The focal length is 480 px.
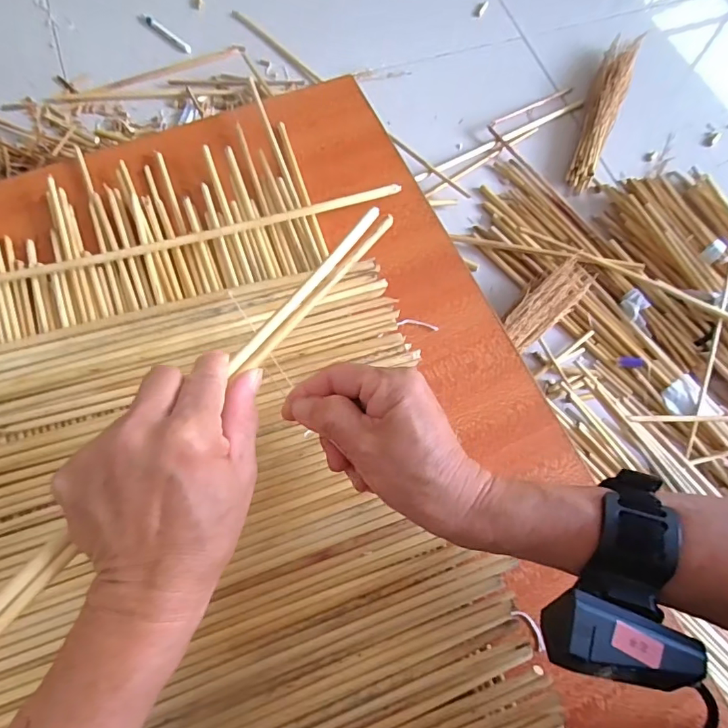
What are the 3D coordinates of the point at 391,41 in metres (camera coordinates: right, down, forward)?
(0.052, -0.595, 0.898)

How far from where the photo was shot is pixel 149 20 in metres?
0.884

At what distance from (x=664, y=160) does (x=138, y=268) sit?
870mm

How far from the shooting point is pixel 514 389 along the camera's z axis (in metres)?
0.424

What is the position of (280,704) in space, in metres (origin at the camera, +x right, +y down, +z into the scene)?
(-0.056, 0.229, 0.324)

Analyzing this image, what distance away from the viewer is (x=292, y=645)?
13.24 inches

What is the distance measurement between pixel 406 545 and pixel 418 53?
2.887 feet

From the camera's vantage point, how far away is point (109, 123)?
80.2 cm

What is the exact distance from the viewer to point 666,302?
0.731 metres

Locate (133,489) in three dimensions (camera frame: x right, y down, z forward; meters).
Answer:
(-0.109, 0.060, 0.230)

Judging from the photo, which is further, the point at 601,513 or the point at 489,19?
the point at 489,19

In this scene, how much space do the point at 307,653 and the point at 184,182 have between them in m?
0.427

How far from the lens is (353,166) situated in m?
0.495

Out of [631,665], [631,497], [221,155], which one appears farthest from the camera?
[221,155]

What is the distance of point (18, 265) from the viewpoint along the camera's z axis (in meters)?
0.441

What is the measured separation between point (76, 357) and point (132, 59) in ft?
2.394

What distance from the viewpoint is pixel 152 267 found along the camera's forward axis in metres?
0.439

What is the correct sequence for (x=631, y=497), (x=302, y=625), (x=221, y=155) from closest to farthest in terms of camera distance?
(x=631, y=497) < (x=302, y=625) < (x=221, y=155)

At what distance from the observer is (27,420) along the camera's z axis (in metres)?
0.382

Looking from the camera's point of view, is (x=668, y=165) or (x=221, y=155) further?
(x=668, y=165)

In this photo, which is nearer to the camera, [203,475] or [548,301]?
[203,475]

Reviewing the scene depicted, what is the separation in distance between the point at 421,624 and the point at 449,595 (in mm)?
29

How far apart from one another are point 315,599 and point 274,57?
0.896m
